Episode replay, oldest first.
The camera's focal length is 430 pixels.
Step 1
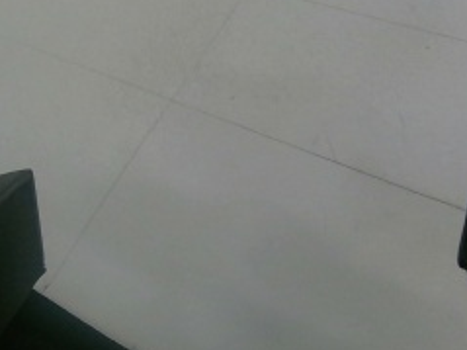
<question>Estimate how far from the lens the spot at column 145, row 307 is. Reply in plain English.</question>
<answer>About 17.3 centimeters from the camera.</answer>
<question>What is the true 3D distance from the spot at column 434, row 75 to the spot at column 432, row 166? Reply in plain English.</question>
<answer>I get 5.2 centimeters.</answer>
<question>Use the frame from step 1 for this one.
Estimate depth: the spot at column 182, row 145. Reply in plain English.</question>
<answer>It's 20.6 centimeters away.</answer>
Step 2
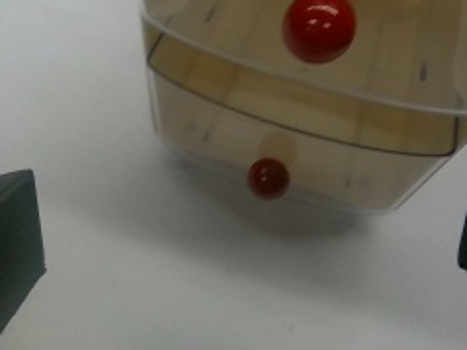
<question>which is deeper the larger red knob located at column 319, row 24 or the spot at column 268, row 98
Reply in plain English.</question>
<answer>The farther one is the spot at column 268, row 98.</answer>
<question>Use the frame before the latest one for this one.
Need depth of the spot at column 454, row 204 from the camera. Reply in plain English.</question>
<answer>That's 18.3 centimeters.</answer>
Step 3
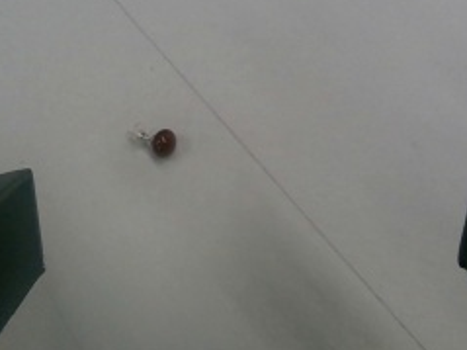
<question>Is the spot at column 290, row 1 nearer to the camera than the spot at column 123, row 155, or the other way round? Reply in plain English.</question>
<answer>The spot at column 123, row 155 is closer.</answer>
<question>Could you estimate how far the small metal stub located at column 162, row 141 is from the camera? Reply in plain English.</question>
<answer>Somewhere near 16.6 centimeters.</answer>
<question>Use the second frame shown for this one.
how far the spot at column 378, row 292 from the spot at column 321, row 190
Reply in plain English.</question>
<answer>~6.3 centimeters</answer>
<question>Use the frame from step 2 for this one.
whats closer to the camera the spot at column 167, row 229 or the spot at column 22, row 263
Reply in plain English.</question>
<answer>Should be the spot at column 22, row 263.</answer>
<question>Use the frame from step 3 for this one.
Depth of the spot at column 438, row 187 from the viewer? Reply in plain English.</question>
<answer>Estimated at 16.6 centimeters.</answer>
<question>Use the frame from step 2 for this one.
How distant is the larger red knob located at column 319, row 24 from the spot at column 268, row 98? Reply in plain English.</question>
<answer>About 5.9 centimeters apart.</answer>
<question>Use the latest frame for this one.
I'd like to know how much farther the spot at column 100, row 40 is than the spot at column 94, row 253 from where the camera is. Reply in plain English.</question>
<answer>About 3.5 centimeters further away.</answer>
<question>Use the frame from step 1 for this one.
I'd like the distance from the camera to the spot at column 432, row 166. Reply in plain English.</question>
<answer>The spot at column 432, row 166 sits about 19.1 centimeters away.</answer>
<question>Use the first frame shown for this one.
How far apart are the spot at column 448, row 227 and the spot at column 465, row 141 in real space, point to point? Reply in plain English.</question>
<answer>My estimate is 4.4 centimeters.</answer>
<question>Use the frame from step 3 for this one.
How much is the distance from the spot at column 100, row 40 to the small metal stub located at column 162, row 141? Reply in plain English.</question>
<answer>Somewhere around 6.5 centimeters.</answer>
